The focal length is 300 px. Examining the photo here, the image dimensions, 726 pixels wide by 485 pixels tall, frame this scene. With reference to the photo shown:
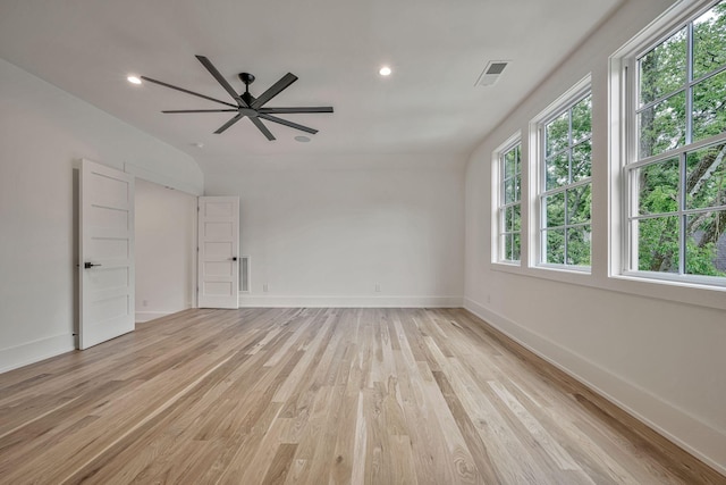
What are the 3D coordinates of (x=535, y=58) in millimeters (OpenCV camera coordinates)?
(1513, -1607, 2586)

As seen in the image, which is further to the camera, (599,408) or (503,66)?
(503,66)

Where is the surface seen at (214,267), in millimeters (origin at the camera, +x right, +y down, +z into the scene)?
(-2743, 462, 5480)

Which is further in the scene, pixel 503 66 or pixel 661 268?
pixel 503 66

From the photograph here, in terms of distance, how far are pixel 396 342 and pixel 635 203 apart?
2514 mm

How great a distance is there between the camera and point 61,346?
3092mm

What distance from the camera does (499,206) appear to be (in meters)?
4.39

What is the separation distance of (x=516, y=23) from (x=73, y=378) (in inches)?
178

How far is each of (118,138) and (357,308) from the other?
171 inches

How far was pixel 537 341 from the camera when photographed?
9.87 ft

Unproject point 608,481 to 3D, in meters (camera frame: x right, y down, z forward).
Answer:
(1.14, 1.10, 1.37)

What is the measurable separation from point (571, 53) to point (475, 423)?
3.01m

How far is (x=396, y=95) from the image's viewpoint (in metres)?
3.21

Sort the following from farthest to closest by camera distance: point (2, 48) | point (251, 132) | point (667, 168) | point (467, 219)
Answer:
point (467, 219) > point (251, 132) > point (2, 48) > point (667, 168)

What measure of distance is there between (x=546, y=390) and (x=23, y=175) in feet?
16.4

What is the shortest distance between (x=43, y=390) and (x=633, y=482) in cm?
384

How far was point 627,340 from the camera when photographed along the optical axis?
6.46 feet

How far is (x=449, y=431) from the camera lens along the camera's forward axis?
1751 mm

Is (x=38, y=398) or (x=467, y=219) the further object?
(x=467, y=219)

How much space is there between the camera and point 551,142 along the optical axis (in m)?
3.13

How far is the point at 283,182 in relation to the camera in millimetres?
5730

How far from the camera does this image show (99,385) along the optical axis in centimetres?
237

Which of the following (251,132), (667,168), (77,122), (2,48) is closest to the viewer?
(667,168)
